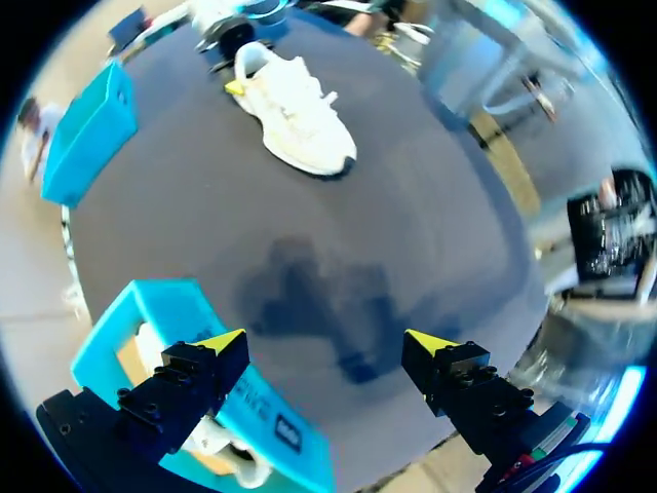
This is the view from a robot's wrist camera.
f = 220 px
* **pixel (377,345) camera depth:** 311 millimetres
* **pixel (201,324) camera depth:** 237 millimetres
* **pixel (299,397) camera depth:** 289 millimetres
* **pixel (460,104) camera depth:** 582 millimetres
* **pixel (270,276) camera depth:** 306 millimetres
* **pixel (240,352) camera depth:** 92 millimetres
